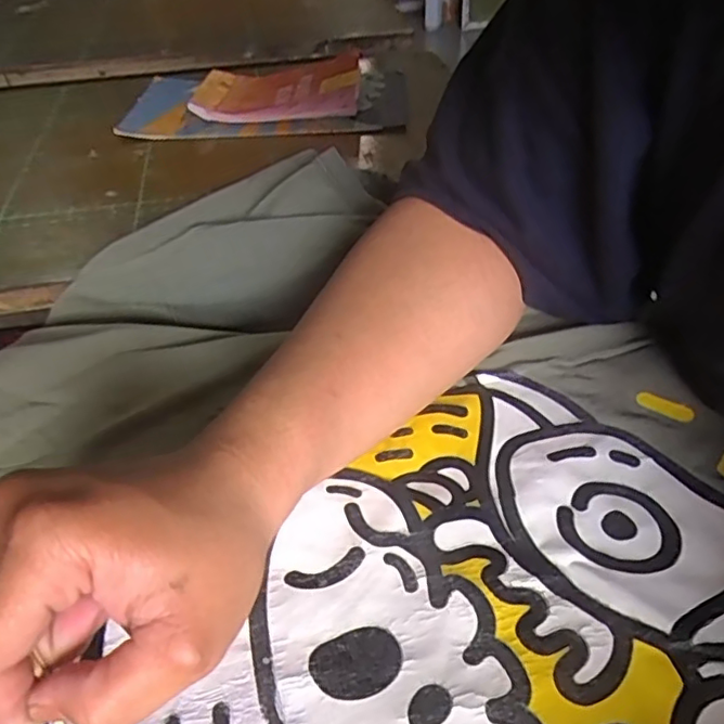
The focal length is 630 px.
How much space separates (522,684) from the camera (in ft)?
0.655

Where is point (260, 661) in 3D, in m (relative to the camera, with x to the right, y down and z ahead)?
(-0.035, 0.104, 0.211)

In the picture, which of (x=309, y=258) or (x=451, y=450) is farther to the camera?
(x=309, y=258)

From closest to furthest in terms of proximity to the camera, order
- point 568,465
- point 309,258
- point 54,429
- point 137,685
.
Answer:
point 137,685 → point 568,465 → point 54,429 → point 309,258

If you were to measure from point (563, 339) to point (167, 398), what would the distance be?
0.203 metres

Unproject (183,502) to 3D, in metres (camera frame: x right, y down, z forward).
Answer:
(-0.053, 0.042, 0.185)

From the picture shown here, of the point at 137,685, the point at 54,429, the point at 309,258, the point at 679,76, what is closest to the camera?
the point at 137,685

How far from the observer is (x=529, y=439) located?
28.5cm

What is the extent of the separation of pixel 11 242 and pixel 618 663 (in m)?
0.454

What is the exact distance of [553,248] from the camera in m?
0.294

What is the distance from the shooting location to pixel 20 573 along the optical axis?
157 mm

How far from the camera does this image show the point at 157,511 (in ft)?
0.584

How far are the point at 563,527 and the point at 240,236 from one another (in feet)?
0.885

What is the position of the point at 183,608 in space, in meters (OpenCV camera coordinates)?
(-0.049, 0.069, 0.170)

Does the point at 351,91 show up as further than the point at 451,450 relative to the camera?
Yes

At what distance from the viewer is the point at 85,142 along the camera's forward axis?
0.575 m

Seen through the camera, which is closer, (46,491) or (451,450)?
(46,491)

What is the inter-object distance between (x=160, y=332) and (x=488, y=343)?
18.6 centimetres

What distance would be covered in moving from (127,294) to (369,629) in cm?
26.7

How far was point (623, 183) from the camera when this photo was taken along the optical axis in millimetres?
250

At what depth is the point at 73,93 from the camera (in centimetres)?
84.7

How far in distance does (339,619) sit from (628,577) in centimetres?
10.7

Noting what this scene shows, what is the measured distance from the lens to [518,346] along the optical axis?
0.326 metres
